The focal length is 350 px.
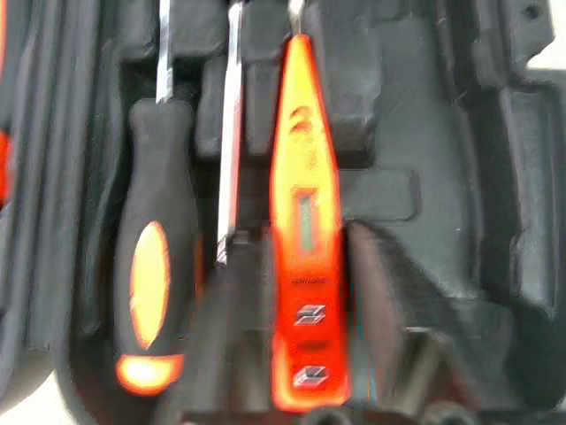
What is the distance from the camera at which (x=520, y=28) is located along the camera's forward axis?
99 millimetres

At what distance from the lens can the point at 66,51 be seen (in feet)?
0.320

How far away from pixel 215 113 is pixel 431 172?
7.2 cm

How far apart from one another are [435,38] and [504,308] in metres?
0.094

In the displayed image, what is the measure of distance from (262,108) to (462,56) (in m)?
0.069

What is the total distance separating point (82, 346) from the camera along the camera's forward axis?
9.1cm

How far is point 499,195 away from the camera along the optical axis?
104mm

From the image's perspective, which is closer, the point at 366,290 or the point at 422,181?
the point at 366,290

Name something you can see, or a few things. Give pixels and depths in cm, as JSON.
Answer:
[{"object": "orange screwdriver", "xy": [306, 239], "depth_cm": 9.8}]

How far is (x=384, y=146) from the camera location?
4.55 inches

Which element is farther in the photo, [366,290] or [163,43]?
[163,43]

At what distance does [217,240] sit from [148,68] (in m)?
0.058

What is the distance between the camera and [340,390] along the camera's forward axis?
94mm

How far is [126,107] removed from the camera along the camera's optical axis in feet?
0.339

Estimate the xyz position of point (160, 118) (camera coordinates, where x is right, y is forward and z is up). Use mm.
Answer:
(-35, 99, 27)

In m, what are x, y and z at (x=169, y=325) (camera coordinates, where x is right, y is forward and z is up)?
(-0.029, 0.089, -0.029)

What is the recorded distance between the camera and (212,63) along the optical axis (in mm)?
105
